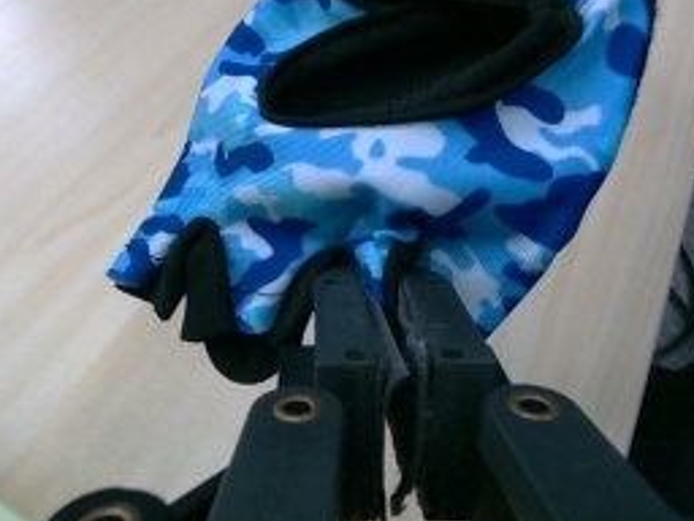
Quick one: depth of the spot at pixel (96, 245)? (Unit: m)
around 0.271 m
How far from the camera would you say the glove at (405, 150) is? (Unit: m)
around 0.097 m
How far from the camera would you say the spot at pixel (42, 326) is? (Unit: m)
around 0.244 m
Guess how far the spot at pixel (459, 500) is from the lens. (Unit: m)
around 0.072 m
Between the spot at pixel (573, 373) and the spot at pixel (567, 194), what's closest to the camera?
the spot at pixel (567, 194)
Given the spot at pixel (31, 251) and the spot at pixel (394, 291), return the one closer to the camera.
the spot at pixel (394, 291)
